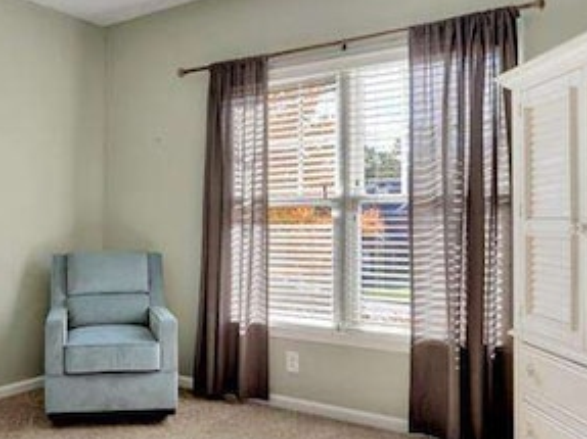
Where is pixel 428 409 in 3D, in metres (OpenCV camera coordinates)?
(0.67, 1.01, 3.32)

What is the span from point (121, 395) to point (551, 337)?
83.6 inches

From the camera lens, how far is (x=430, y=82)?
334 cm

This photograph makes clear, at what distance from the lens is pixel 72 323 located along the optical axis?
3.68 meters

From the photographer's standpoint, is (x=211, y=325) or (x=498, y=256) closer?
(x=498, y=256)

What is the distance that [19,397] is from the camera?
3.61 m

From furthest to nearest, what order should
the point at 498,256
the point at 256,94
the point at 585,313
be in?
the point at 256,94 → the point at 498,256 → the point at 585,313

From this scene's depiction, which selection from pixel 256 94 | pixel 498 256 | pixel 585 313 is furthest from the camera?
pixel 256 94

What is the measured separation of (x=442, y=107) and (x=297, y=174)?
914 millimetres

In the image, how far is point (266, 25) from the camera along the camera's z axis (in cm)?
387

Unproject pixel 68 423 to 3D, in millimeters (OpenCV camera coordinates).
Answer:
(-1299, 1185, 3193)

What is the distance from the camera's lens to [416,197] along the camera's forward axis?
11.0ft

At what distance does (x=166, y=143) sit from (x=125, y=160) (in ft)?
1.33

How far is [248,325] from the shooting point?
378 cm

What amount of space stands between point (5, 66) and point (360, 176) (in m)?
2.40

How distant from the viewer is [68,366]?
10.2 feet

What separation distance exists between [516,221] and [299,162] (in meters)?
1.33

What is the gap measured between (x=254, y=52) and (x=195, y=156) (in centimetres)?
79

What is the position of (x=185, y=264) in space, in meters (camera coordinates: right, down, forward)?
(-0.78, 0.32, 4.09)

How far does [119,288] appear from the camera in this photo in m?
3.82

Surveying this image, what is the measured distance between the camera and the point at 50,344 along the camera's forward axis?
10.2 feet

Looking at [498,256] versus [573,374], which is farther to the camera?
[498,256]

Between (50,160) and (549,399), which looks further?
(50,160)
